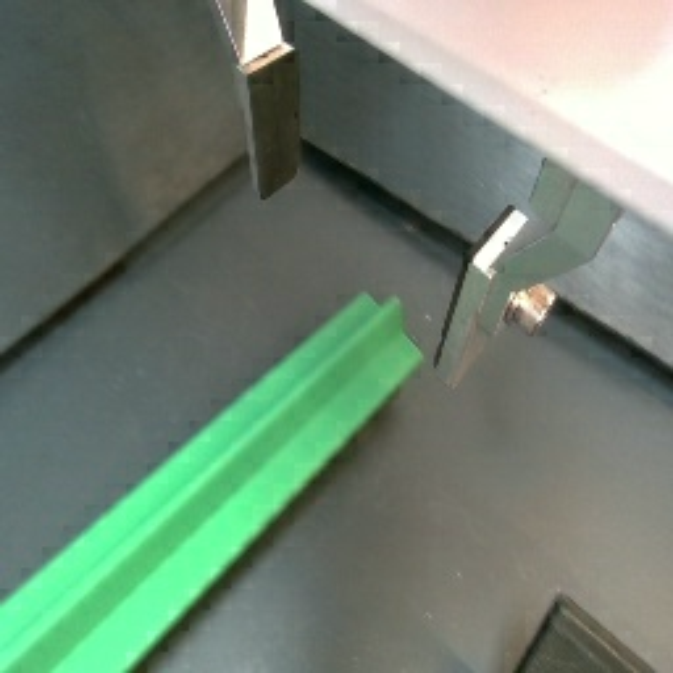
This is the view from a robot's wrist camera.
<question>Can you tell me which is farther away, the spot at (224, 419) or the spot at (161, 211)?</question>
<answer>The spot at (161, 211)</answer>
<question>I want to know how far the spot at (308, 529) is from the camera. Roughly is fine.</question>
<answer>About 15 cm</answer>
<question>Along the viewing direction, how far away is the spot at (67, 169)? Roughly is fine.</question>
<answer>About 19 cm</answer>
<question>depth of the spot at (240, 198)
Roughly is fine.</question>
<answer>About 24 cm</answer>
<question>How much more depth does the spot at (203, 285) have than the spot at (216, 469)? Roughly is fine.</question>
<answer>About 8 cm</answer>
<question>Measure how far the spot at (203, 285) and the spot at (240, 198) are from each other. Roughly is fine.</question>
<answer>About 5 cm</answer>
